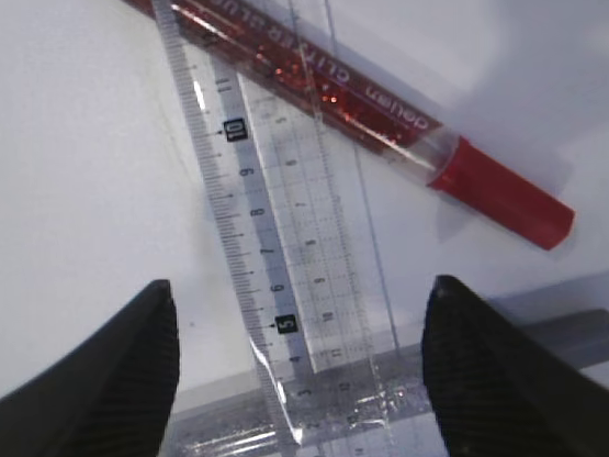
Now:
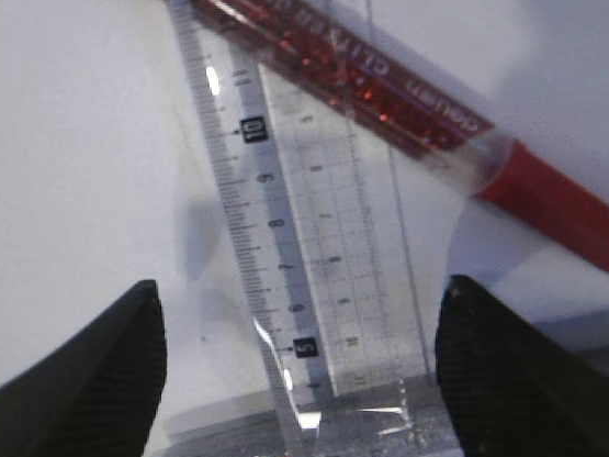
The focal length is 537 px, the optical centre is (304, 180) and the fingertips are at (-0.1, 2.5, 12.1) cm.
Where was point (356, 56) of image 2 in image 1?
[321, 66]
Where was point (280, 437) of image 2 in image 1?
[264, 410]
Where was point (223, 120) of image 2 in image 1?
[207, 122]
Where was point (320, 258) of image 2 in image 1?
[297, 242]
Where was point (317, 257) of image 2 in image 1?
[294, 241]
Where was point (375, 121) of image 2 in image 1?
[341, 121]
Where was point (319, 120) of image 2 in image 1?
[292, 121]
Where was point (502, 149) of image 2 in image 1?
[449, 144]
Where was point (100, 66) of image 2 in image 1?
[93, 77]
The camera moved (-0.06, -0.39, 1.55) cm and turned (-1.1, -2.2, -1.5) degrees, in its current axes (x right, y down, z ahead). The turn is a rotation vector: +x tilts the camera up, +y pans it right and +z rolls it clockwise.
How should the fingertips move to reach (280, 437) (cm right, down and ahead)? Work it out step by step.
Match in image 1: (264, 410)
Lens distortion: small
With the camera's turn undone = (264, 410) rotated by (1.1, 2.2, 1.5) degrees = (279, 397)
Disparity in y = 397 - 437 = -40 px
Pixels from centre = 397 - 180 = 217 px
Depth = (focal length * move down - pixels from centre * move ahead) / disparity = (537 * (-0.39) - 217 * 1.55) / (-40) = (-209.43 - 336.35) / (-40) = -545.78 / (-40) = 13.6 cm
Right of the camera = (x - centre x) * depth / focal length = (280 - 304) * 13.6 / 537 = -0.6 cm
Down from the camera = (y - centre y) * depth / focal length = (437 - 180) * 13.6 / 537 = 6.5 cm
From the fingertips = (right, down, depth) - fingertips = (-0.6, 6.5, 13.6) - (-0.1, 2.5, 12.1) = (-0.5, 4.0, 1.5) cm
Would the fingertips close on that exact spot? no
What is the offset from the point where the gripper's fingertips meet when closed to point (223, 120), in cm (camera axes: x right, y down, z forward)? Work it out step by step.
Match in image 1: (207, 122)
Lens distortion: small
With the camera's turn undone = (207, 122) rotated by (1.1, 2.2, 1.5) degrees = (230, 110)
Disparity in y = 110 - 120 = -10 px
Pixels from centre = 110 - 180 = -70 px
Depth = (focal length * move down - pixels from centre * move ahead) / disparity = (537 * (-0.39) - (-70) * 1.55) / (-10) = (-209.43 - (-108.5)) / (-10) = -100.93 / (-10) = 10.1 cm
Right of the camera = (x - centre x) * depth / focal length = (223 - 304) * 10.1 / 537 = -1.5 cm
Down from the camera = (y - centre y) * depth / focal length = (120 - 180) * 10.1 / 537 = -1.1 cm
From the fingertips = (right, down, depth) - fingertips = (-1.5, -1.1, 10.1) - (-0.1, 2.5, 12.1) = (-1.4, -3.6, -2.0) cm
Would the fingertips close on that exact spot? no
